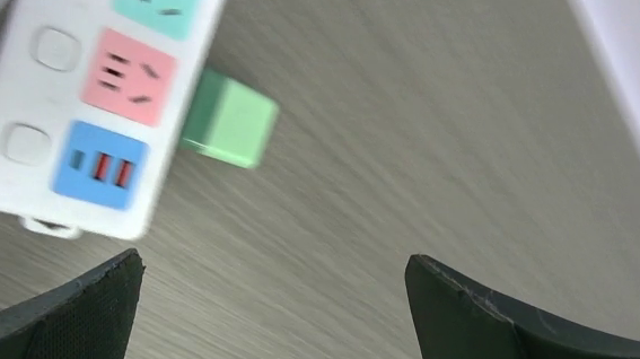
A guess about which side of the white power strip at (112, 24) the green plug is on turned out incorrect. Which side was guessed, left or right?
left

Using only one horizontal arrow key, which one, right or left, walks a crosshair from the green plug onto the white power strip?
left

